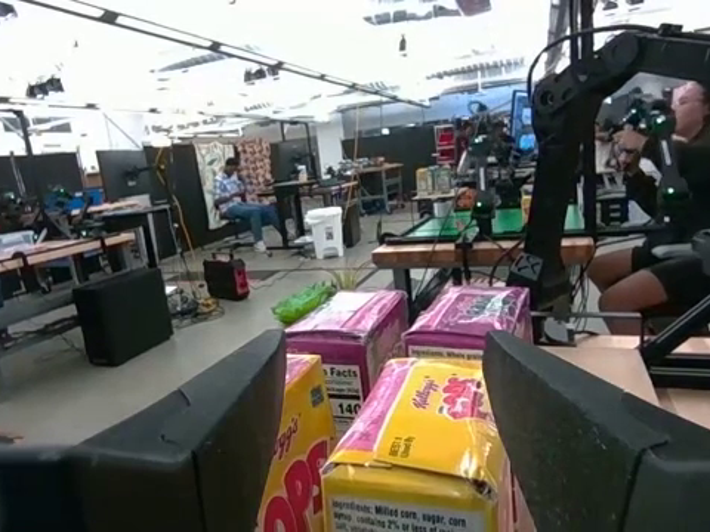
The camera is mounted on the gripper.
the spot at pixel <243, 132> z-depth (centimeters)	567
the spot at pixel <320, 86> z-depth (centimeters)	553
the spot at pixel <376, 444> z-depth (centimeters)	12
